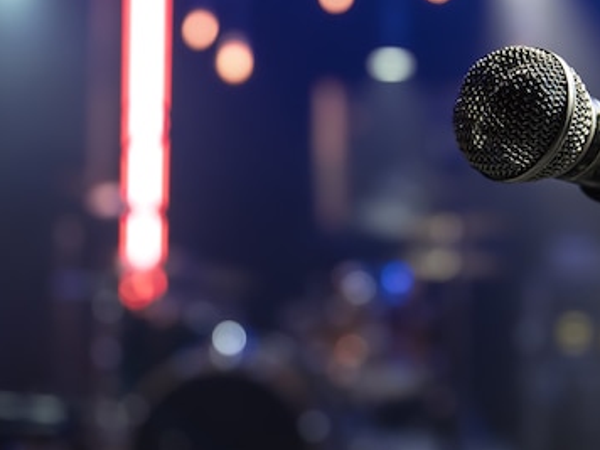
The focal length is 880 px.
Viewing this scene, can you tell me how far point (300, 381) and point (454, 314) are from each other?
0.56m

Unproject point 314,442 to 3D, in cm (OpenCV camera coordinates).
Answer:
(5, 68, 279)

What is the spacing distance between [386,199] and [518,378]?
0.74 metres

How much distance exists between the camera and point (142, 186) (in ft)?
9.70

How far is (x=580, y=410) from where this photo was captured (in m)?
2.75

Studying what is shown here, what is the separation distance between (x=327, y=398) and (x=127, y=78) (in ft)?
4.11

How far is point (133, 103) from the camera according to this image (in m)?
2.93

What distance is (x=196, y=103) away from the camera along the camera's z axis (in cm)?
298

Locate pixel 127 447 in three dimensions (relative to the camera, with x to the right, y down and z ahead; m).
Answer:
(-0.54, 0.70, 2.84)

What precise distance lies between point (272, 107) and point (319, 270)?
592 millimetres

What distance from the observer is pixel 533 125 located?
33.8 inches

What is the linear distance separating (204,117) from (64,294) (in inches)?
30.3

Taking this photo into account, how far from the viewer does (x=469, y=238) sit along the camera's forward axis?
9.51ft

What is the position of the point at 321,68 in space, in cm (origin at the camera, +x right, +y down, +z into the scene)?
(7, -52, 294)

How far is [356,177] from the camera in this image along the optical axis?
3.03m

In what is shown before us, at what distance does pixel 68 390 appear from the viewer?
3063mm

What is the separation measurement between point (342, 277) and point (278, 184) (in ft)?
1.33

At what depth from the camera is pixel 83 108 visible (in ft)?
9.95
